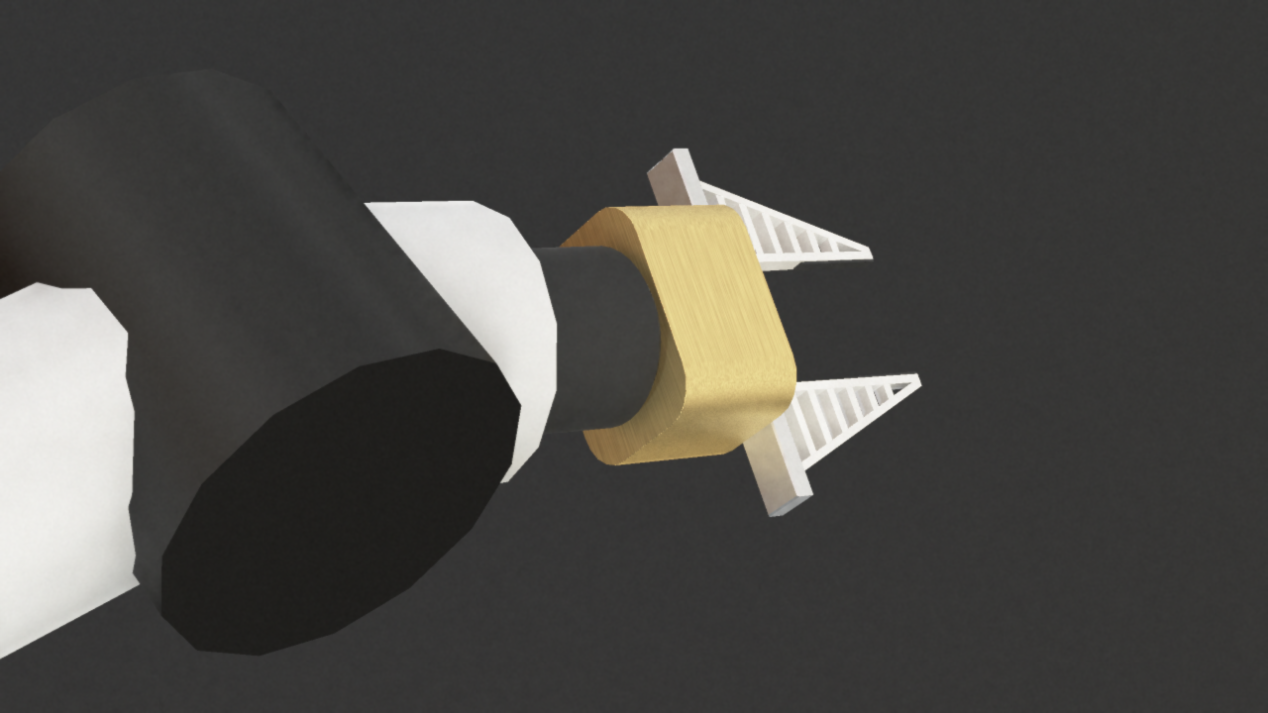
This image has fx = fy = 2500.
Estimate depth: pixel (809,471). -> 1.733 m.
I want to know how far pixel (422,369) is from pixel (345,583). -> 0.071 m.
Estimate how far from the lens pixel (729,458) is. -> 1.742 m.
